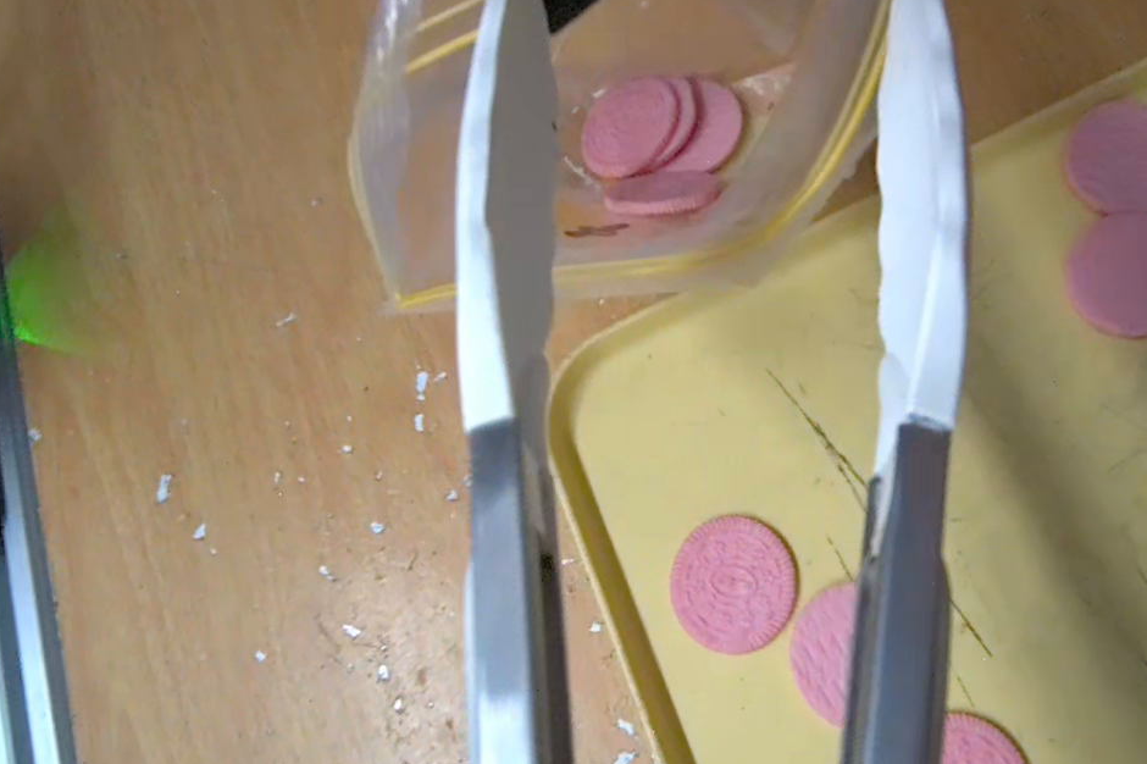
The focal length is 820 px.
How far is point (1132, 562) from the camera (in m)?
0.261
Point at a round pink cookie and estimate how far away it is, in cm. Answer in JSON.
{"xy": [729, 575], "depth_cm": 27.7}
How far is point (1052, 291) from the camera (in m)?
0.289
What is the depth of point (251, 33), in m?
0.379
